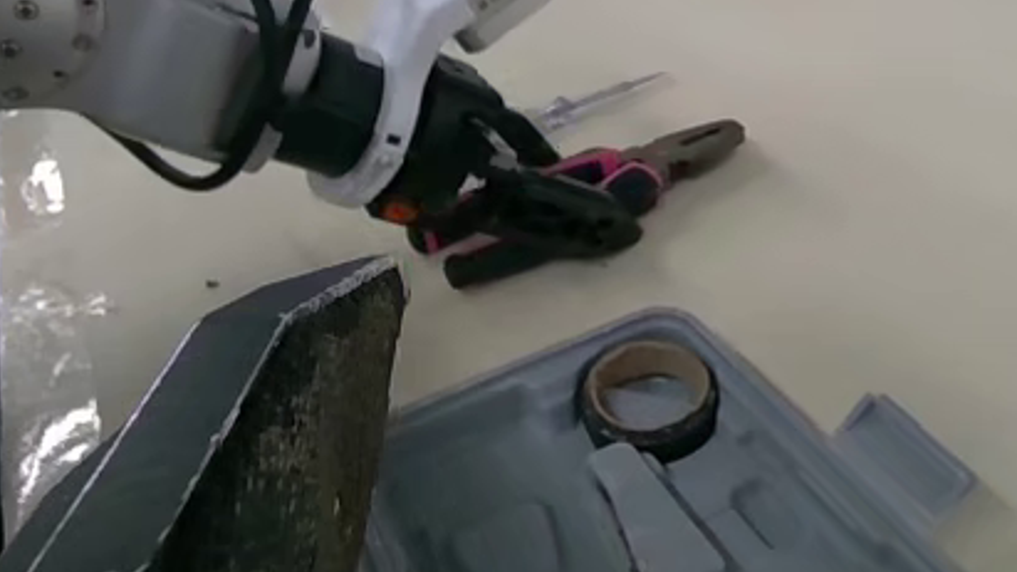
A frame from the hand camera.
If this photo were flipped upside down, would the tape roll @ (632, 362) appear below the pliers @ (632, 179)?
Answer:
No.
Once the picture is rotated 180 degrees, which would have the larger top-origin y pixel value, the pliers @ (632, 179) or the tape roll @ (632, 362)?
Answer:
The pliers.
